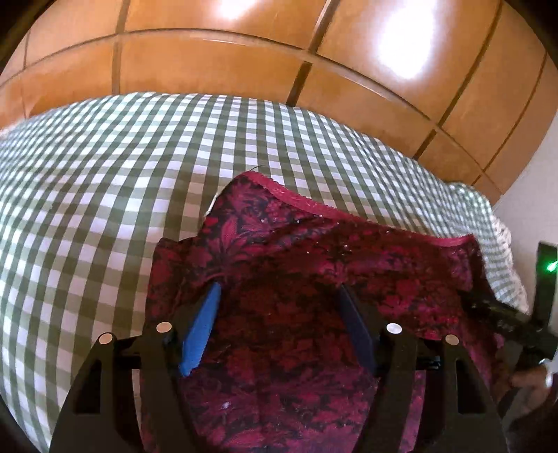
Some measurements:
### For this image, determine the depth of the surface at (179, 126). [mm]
That's 242 millimetres.

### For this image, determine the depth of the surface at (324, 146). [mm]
That's 321 millimetres.

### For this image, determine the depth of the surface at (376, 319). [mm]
That's 86 millimetres.

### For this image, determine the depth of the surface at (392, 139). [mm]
That's 425 millimetres.

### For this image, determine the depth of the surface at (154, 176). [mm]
That's 180 millimetres.

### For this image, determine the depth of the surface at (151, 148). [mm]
That's 204 millimetres.

